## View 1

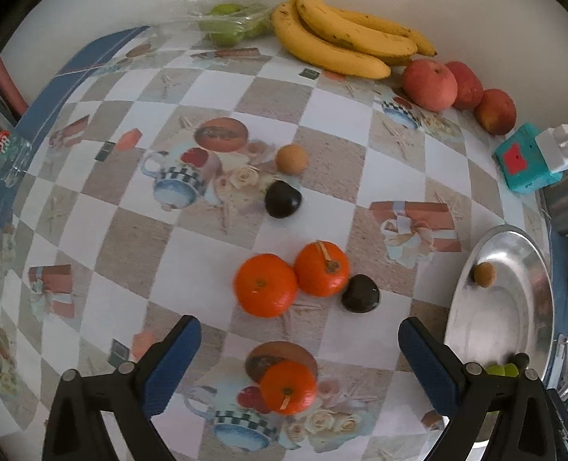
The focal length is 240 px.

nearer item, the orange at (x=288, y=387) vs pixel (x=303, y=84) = The orange at (x=288, y=387).
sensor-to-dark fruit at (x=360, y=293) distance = 0.151 m.
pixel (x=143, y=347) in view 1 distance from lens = 0.146 m.
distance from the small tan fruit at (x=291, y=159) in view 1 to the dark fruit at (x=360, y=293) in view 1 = 0.111 m.
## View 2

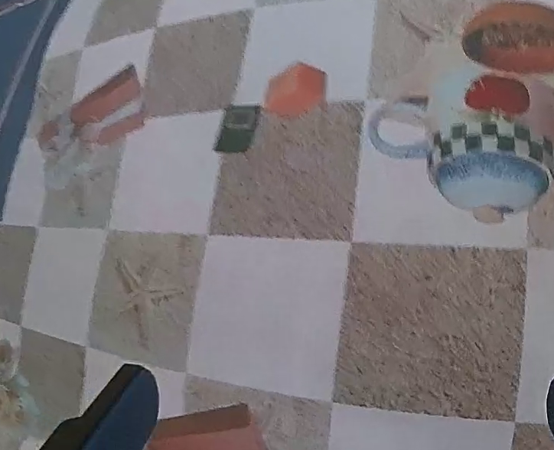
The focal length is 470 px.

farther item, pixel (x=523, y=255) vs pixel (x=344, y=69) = Pixel (x=344, y=69).
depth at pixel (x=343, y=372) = 0.168 m.
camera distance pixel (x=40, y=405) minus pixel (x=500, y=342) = 0.087 m.
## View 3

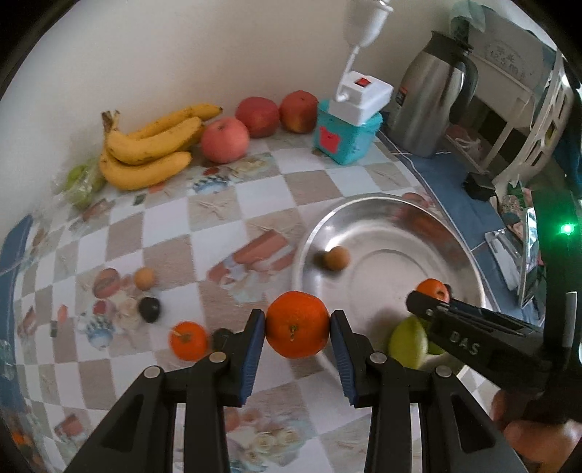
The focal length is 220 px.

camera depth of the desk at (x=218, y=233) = 0.250 m.
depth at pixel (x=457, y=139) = 0.419 m.
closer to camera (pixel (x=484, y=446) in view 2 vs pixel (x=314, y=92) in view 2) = Pixel (x=484, y=446) in view 2.
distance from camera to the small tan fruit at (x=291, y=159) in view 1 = 0.178 m.
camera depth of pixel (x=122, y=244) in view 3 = 0.232 m.
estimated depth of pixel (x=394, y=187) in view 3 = 0.313 m.
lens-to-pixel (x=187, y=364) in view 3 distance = 0.182 m.
